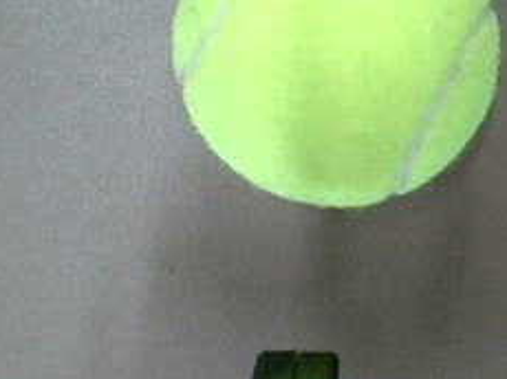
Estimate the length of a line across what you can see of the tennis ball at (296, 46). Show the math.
Physical size ≈ 6.4 cm
Endpoints: (173, 46), (499, 46)
Size in the image = 499 - 173 = 326 px
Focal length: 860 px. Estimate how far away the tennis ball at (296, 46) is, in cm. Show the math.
Distance from the camera = focal length × physical size / size in the image = 860 × 6.4 / 326 = 16.9 cm
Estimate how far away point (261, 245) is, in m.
0.20
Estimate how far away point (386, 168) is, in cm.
16.3
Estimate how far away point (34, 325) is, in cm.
20.3
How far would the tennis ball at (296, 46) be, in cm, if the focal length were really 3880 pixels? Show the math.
Distance from the camera = focal length × physical size / size in the image = 3880 × 6.4 / 326 = 76.2 cm
